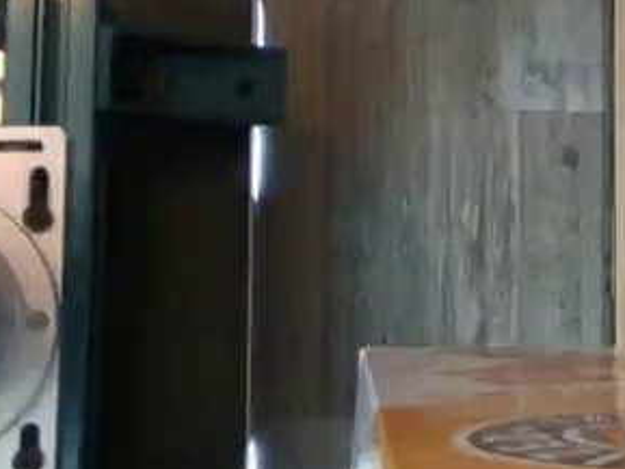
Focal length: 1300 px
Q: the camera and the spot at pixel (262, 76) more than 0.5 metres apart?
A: Yes.
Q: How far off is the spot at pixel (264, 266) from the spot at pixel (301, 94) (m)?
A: About 0.144 metres.
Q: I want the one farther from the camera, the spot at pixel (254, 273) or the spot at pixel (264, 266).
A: The spot at pixel (264, 266).
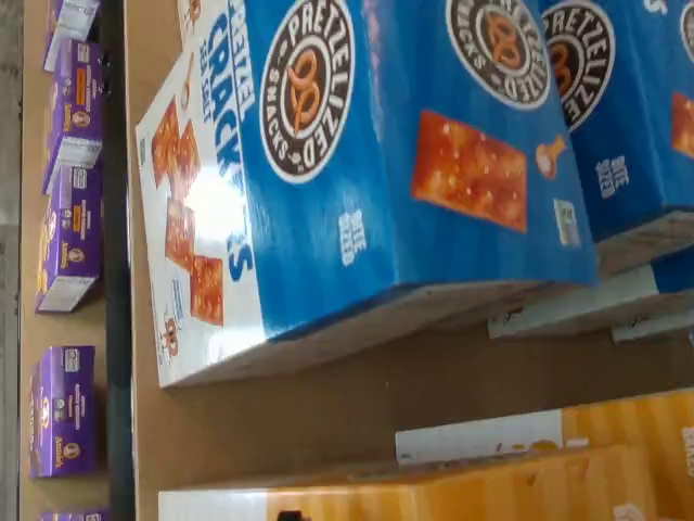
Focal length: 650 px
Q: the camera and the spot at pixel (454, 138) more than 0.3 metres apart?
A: No.
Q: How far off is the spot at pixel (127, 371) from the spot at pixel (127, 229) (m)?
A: About 0.077 metres.
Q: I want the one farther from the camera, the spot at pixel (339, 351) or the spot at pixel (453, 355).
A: The spot at pixel (453, 355).
